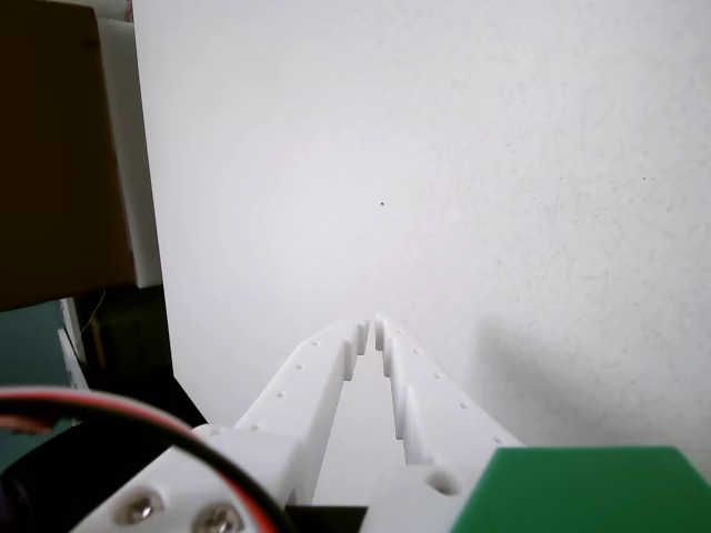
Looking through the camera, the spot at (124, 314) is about 305.7 cm away.
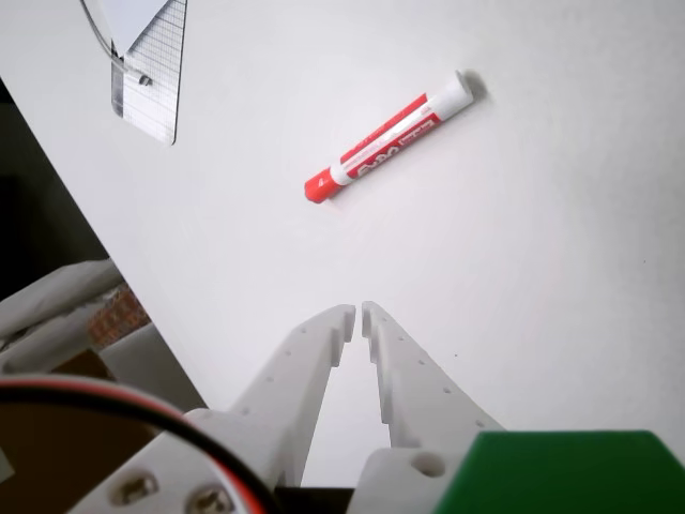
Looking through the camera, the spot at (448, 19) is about 18.6 cm away.
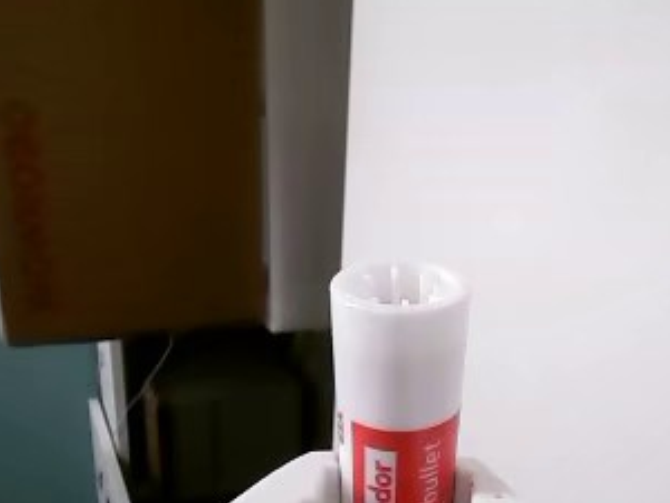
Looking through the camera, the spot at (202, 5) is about 78.1 cm away.
